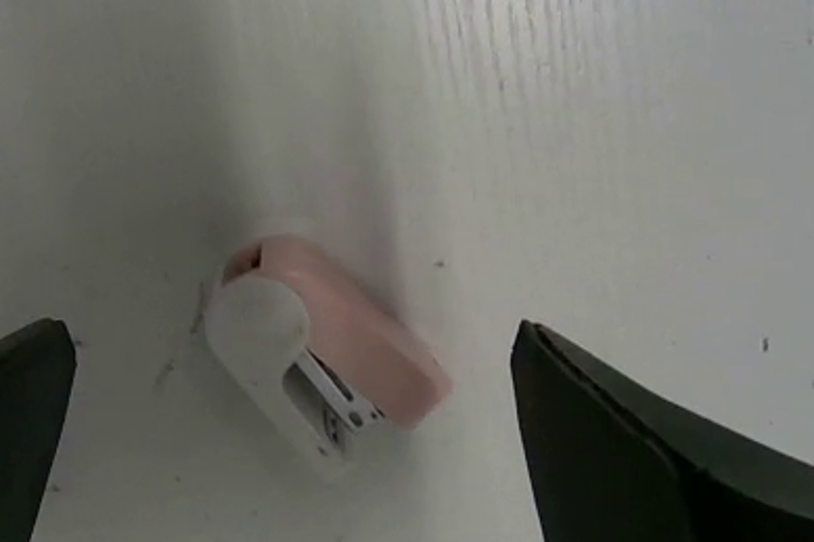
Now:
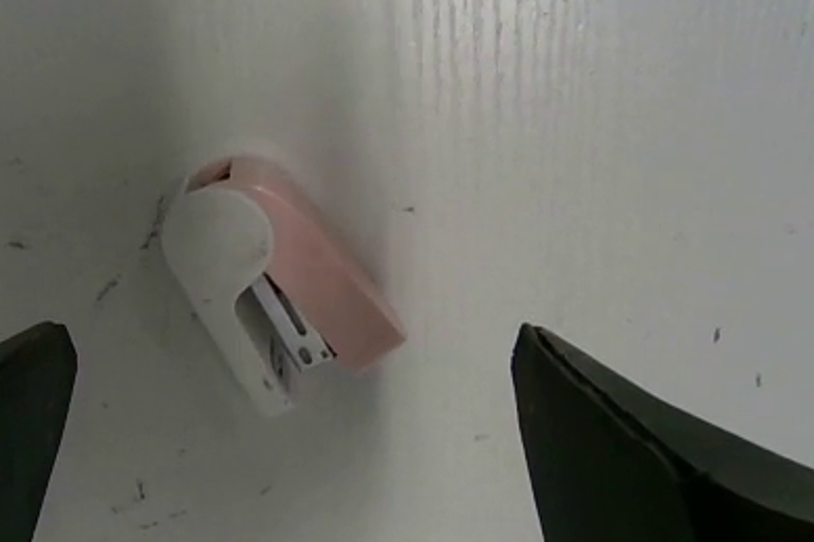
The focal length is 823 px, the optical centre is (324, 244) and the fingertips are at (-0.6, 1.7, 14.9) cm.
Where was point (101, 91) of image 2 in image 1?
[134, 194]
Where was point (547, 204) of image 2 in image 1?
[573, 242]
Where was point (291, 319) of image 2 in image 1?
[338, 386]
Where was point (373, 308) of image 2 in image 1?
[413, 366]
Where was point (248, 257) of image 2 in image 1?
[287, 337]
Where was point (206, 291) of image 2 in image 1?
[252, 375]
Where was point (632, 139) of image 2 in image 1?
[650, 168]
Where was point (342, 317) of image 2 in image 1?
[384, 378]
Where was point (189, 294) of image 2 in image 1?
[236, 378]
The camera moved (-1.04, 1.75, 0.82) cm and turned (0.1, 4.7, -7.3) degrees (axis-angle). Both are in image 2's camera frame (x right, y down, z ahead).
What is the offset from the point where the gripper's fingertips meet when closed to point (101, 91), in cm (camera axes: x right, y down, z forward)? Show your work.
Match in image 1: (134, 194)
Lens distortion: small
Corrected for the turn = (134, 194) rotated by (-0.1, -4.7, 7.3) degrees = (70, 166)
Disparity in y = 166 − 91 = 75 px
Pixels from centre = 166 − 244 = -78 px
Depth = (focal length × move down − pixels from centre × move ahead) ÷ disparity = (823 × 1.75 − (-78) × 0.82) ÷ 75 = (1440.25 − (-63.96)) ÷ 75 = 1504.21 ÷ 75 = 20.1 cm
Right of the camera = (x − centre x) × depth ÷ focal length = (101 − 324) × 20.1 ÷ 823 = -5.4 cm
Down from the camera = (y − centre y) × depth ÷ focal length = (91 − 244) × 20.1 ÷ 823 = -3.7 cm
Offset = (right, down, depth) − fingertips = (-5.4, -3.7, 20.1) − (-0.6, 1.7, 14.9) = (-4.8, -5.4, 5.2) cm
Between the fingers? no
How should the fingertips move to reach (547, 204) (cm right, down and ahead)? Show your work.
Match in image 1: (573, 242)
Lens distortion: small
Corrected for the turn = (573, 242) rotated by (-0.1, -4.7, 7.3) degrees = (499, 270)
Disparity in y = 270 − 204 = 66 px
Pixels from centre = 270 − 244 = 26 px
Depth = (focal length × move down − pixels from centre × move ahead) ÷ disparity = (823 × 1.75 − 26 × 0.82) ÷ 66 = (1440.25 − 21.32) ÷ 66 = 1418.93 ÷ 66 = 21.5 cm
Right of the camera = (x − centre x) × depth ÷ focal length = (547 − 324) × 21.5 ÷ 823 = 5.8 cm
Down from the camera = (y − centre y) × depth ÷ focal length = (204 − 244) × 21.5 ÷ 823 = -1.0 cm
Offset = (right, down, depth) − fingertips = (5.8, -1.0, 21.5) − (-0.6, 1.7, 14.9) = (6.4, -2.7, 6.6) cm
Between the fingers? no
